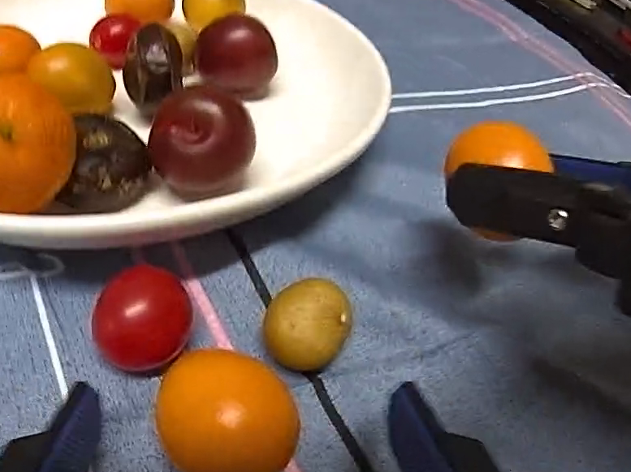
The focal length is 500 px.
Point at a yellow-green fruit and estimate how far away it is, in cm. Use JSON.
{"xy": [305, 324], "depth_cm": 13.9}
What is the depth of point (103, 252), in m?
0.173
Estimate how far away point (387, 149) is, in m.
0.230
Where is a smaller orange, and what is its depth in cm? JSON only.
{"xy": [226, 419], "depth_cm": 11.0}
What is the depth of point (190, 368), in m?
0.120
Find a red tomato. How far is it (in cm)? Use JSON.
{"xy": [141, 318], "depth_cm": 13.3}
